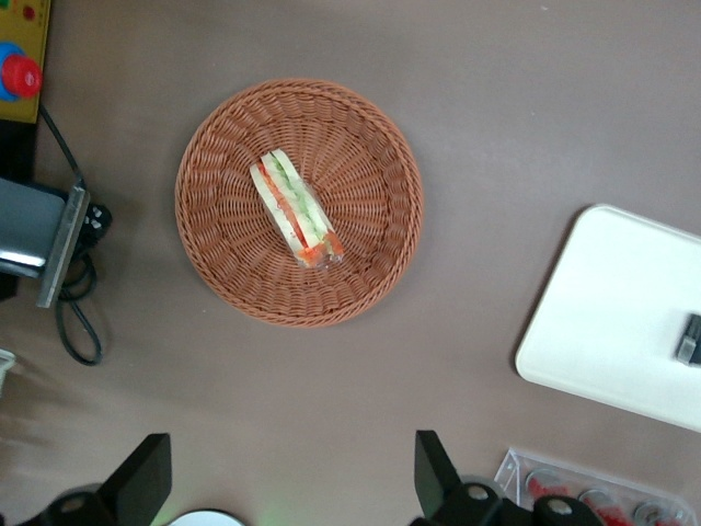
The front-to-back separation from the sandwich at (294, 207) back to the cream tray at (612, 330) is 150 mm.
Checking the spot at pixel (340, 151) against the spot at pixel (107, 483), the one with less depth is the spot at pixel (107, 483).
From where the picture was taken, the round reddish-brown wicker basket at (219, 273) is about 535 mm away.
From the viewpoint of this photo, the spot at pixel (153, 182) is 545 mm away.
